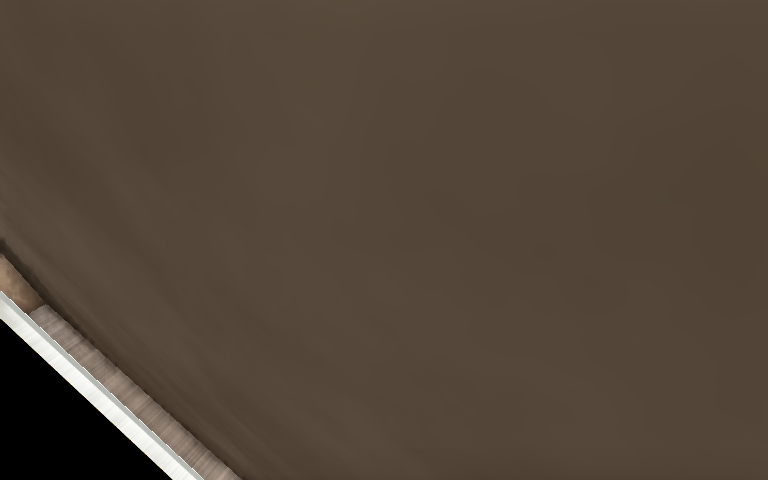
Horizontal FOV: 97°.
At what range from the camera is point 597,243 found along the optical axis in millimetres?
103

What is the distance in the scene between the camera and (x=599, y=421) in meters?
0.145

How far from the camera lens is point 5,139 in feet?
1.246

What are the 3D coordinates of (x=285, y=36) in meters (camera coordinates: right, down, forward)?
(-0.034, -0.071, 0.118)

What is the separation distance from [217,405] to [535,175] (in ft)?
2.479

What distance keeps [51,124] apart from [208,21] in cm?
25.4

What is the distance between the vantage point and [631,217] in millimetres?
94

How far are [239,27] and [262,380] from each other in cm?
36.5

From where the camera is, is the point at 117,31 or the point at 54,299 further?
the point at 54,299

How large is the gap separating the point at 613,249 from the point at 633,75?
1.89 inches

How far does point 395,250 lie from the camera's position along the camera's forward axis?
0.494ft

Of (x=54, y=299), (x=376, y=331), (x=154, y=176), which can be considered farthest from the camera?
(x=54, y=299)

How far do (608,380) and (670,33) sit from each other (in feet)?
0.380

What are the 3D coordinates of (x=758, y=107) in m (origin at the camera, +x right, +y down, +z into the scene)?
(0.077, -0.027, 0.070)

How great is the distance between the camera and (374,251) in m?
0.158

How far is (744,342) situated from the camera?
9.7 centimetres

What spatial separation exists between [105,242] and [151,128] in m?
0.291

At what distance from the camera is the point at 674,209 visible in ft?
0.287

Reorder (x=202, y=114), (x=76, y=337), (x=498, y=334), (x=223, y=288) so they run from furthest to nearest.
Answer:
(x=76, y=337), (x=223, y=288), (x=202, y=114), (x=498, y=334)

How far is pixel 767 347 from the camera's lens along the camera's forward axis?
94mm

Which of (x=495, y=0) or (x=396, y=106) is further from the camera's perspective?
(x=396, y=106)

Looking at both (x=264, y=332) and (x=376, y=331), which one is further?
(x=264, y=332)

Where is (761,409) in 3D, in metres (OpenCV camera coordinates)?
(0.116, 0.052, 0.105)
